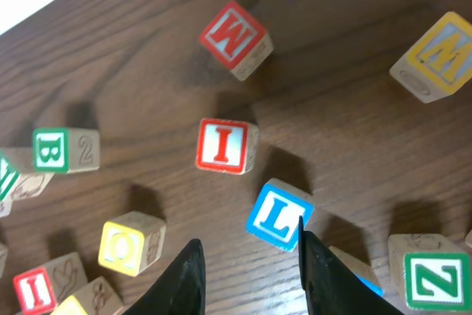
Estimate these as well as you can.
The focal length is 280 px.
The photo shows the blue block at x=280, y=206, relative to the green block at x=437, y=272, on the left.
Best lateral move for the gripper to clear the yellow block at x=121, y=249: right.
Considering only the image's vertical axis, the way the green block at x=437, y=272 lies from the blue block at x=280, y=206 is down.
